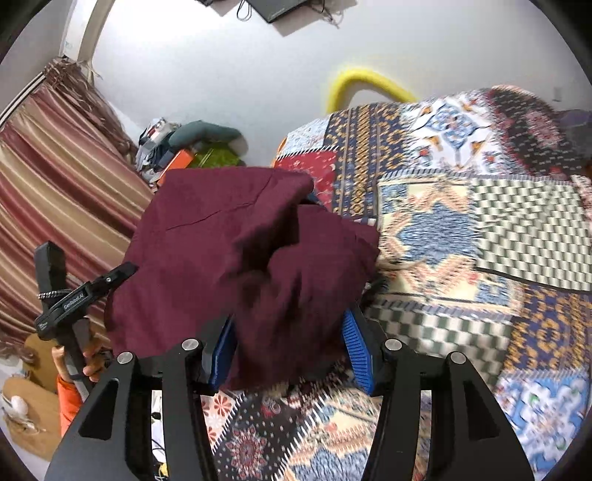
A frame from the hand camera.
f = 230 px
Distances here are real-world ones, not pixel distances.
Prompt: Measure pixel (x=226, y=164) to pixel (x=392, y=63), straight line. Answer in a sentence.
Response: The Euclidean distance from pixel (x=226, y=164) to pixel (x=392, y=63) measures 127.3 cm.

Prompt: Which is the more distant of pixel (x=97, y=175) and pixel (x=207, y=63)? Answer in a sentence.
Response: Of pixel (x=97, y=175) and pixel (x=207, y=63), the one with the larger depth is pixel (x=97, y=175).

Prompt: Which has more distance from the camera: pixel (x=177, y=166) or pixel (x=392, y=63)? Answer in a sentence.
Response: Of pixel (x=392, y=63) and pixel (x=177, y=166), the one farther from the camera is pixel (x=177, y=166).

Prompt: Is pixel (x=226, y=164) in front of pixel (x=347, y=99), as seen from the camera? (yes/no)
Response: No

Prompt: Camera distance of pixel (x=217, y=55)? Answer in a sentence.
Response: The estimated depth of pixel (x=217, y=55) from the camera is 92.5 cm.

